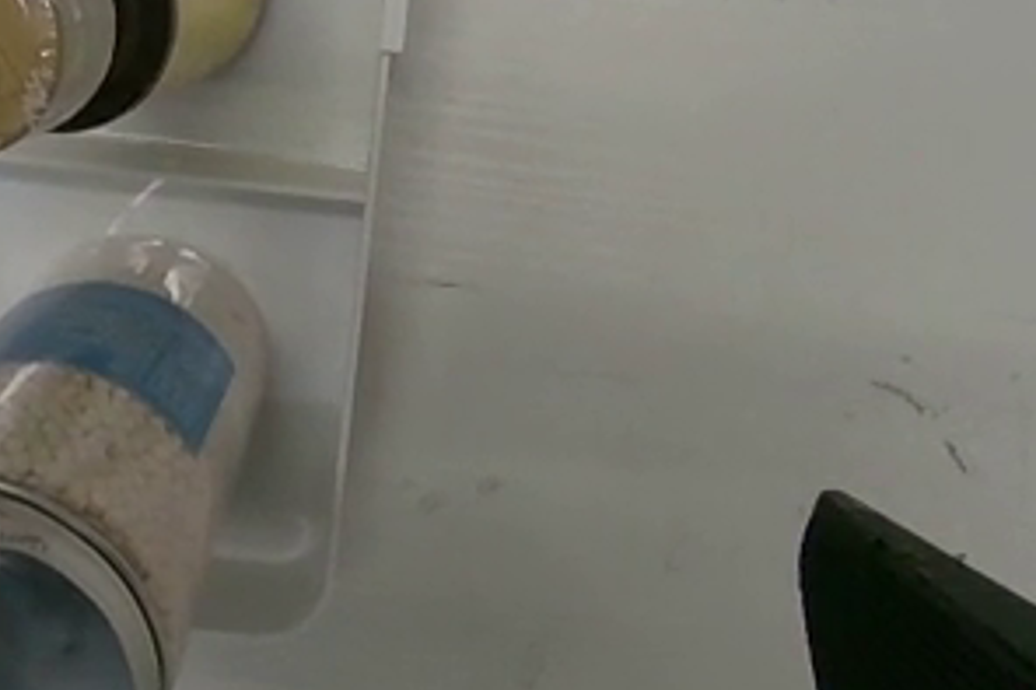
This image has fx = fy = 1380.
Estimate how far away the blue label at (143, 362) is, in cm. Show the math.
Real size ≈ 4.4 cm
Edge pixels: (6, 318), (225, 389)
Size in the image = √((225 - 6)² + (389 - 318)²) = 230 px
Depth = focal length · real size / size in the image = 1380 · 4.4 / 230 = 26.4 cm
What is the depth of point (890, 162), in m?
0.317
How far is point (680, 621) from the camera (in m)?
0.353
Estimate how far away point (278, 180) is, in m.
0.312
